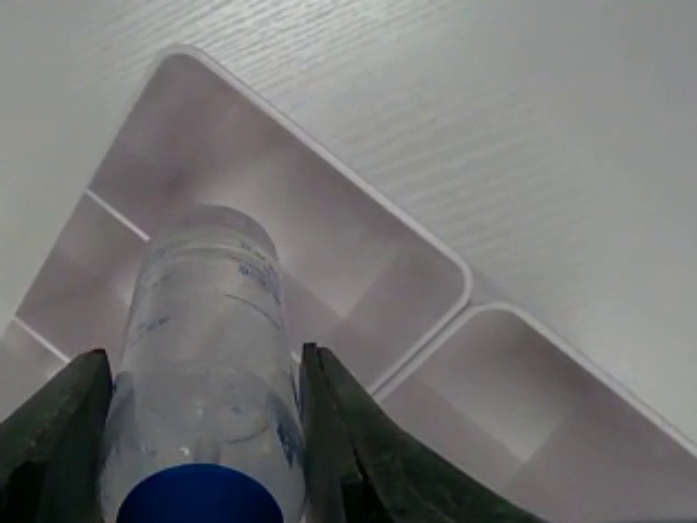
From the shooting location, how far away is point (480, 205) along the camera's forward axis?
347 mm

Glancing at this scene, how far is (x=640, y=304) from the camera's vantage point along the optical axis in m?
0.35

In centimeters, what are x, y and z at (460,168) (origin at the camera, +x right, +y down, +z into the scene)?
(4.3, -3.6, 34.5)

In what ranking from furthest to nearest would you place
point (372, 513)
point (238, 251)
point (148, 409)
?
point (238, 251)
point (148, 409)
point (372, 513)

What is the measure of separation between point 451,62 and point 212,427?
0.25 m

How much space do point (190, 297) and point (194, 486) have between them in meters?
0.05

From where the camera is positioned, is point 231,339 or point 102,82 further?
point 102,82

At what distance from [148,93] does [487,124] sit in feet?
0.55

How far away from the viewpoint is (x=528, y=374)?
0.35 meters

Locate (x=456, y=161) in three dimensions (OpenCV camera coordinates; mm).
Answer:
(41, -39, 345)

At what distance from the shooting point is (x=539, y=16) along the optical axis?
0.34m

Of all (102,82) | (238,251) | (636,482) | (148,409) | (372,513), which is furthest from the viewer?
(636,482)

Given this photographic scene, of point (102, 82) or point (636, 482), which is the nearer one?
point (102, 82)

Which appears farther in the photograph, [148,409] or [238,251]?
[238,251]

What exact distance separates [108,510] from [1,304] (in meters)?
0.25

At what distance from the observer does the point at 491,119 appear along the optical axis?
0.34 m

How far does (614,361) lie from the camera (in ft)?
1.17

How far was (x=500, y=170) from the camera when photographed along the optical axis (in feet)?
1.14

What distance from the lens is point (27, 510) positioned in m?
0.08

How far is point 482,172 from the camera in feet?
1.14

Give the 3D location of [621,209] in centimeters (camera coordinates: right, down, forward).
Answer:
(10.4, -2.0, 35.0)

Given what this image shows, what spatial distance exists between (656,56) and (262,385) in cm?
26.6

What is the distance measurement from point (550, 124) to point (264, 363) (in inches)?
9.30
